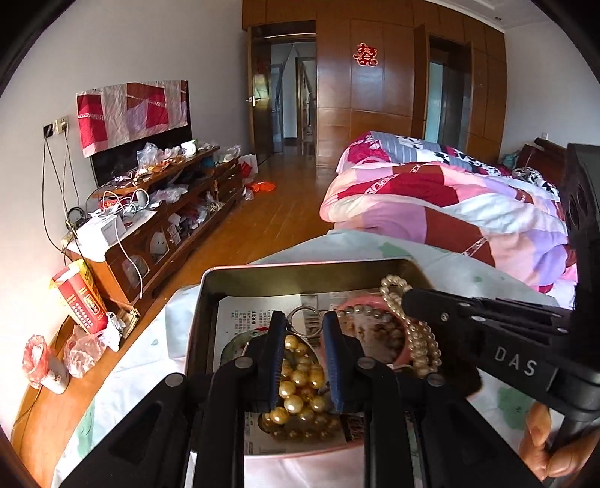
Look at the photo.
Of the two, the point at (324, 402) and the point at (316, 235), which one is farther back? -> The point at (316, 235) is the farther one.
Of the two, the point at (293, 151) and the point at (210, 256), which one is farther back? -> The point at (293, 151) is the farther one.
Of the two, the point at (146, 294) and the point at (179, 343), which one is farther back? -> The point at (146, 294) is the farther one.
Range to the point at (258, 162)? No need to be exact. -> 2.9 m, roughly.
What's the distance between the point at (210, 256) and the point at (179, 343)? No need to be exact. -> 1.2 m or so.
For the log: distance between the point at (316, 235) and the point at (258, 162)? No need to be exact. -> About 1.9 m.
